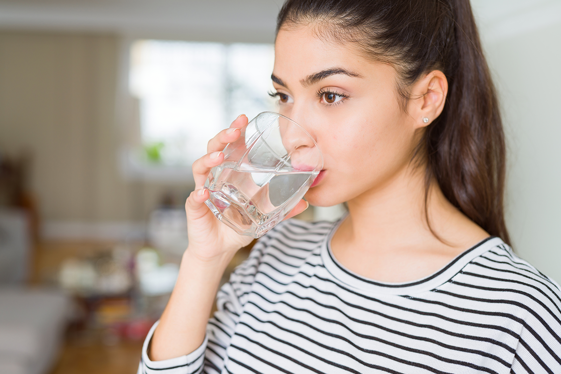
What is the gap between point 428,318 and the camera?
77cm

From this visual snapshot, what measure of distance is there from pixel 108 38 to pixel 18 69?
4.13 feet

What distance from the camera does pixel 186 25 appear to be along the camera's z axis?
649 centimetres

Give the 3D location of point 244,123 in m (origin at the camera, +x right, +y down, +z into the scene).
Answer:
(-0.06, -0.11, 0.78)

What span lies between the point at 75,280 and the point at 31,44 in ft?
14.6

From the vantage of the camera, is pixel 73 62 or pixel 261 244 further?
pixel 73 62

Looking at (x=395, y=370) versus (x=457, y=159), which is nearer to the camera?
(x=395, y=370)

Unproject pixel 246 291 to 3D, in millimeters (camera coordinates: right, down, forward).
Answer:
(-77, 233, 1041)

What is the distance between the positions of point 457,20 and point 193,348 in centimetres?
83

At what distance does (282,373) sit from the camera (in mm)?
831

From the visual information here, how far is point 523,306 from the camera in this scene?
2.31ft

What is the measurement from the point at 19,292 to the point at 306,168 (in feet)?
8.74

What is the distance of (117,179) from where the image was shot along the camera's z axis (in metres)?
6.53

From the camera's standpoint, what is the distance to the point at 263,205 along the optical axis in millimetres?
760

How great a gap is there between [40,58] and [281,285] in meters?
6.52

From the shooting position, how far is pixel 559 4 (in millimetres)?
812

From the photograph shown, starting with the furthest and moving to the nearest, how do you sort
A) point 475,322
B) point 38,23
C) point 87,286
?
point 38,23 > point 87,286 > point 475,322

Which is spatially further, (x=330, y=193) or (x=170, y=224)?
(x=170, y=224)

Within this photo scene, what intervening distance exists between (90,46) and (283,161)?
6.44 m

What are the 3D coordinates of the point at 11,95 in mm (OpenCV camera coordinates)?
(-3619, -1232, 6297)

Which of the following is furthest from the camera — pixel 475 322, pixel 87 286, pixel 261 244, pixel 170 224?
pixel 170 224

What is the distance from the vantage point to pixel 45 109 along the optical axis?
6.33 m

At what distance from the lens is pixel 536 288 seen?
2.32 feet
